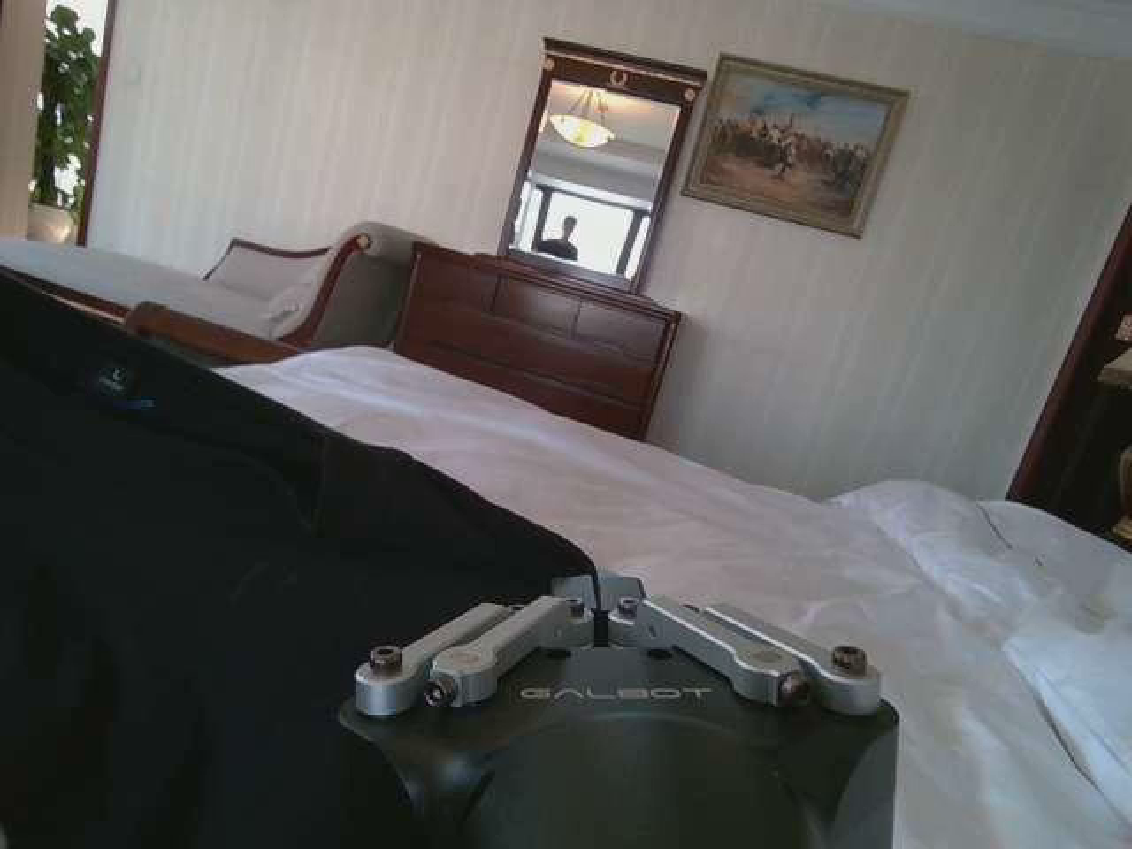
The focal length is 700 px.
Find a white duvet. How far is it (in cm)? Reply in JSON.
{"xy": [913, 573], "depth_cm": 89.9}
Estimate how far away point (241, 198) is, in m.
3.570
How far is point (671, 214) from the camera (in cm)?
312.7
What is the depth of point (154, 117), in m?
3.599
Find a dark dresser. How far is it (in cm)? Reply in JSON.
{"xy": [572, 345], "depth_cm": 282.5}
